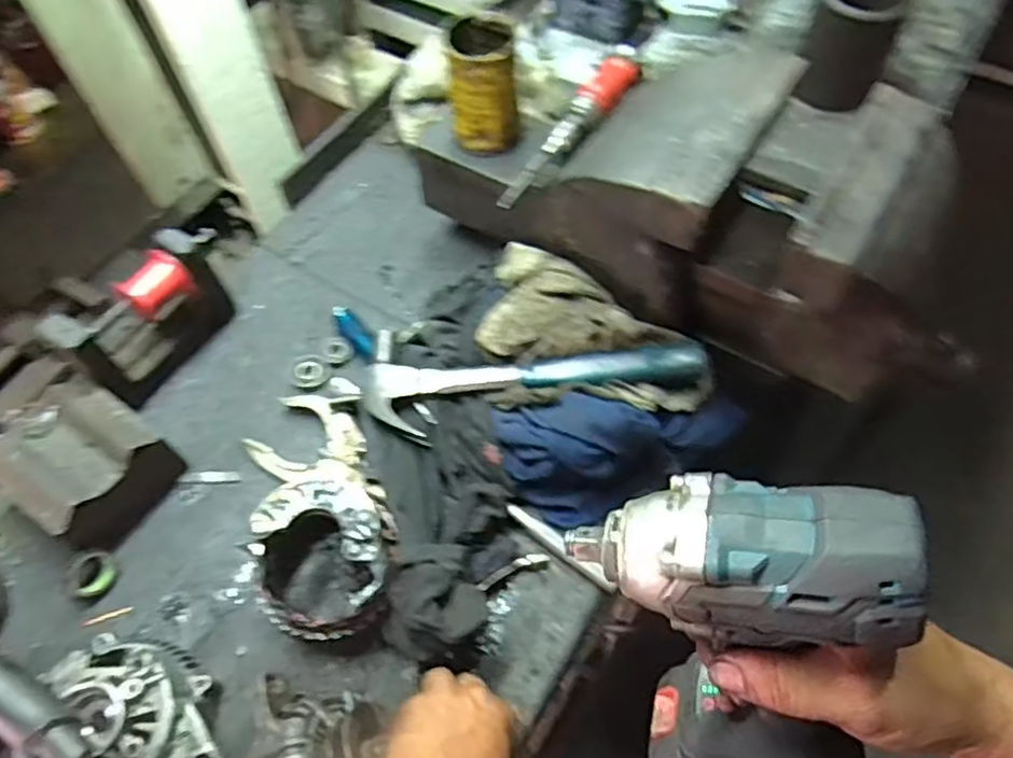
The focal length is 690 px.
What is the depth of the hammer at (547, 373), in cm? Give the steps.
Opposite edges: (363, 399), (712, 375)
Real size across the view ≈ 34.2 cm
Apparent size = √((712 − 363)² + (399 − 375)²) = 350 px
Distance = focal length × real size ÷ apparent size = 690 × 34.2 ÷ 350 = 67.4 cm
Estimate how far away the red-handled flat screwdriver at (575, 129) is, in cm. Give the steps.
Opposite edges: (634, 58), (497, 205)
Real size across the view ≈ 18.7 cm
Apparent size = √((634 − 497)² + (205 − 58)²) = 201 px
Distance = focal length × real size ÷ apparent size = 690 × 18.7 ÷ 201 = 64.2 cm
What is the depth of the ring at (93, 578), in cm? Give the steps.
Opposite edges: (68, 575), (117, 575)
Real size across the view ≈ 4.6 cm
Apparent size = 117 − 68 = 49 px
Distance = focal length × real size ÷ apparent size = 690 × 4.6 ÷ 49 = 64.8 cm
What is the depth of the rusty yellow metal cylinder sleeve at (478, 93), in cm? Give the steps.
Opposite edges: (475, 15), (487, 154)
Real size across the view ≈ 13.7 cm
Apparent size = √((487 − 475)² + (154 − 15)²) = 140 px
Distance = focal length × real size ÷ apparent size = 690 × 13.7 ÷ 140 = 67.5 cm
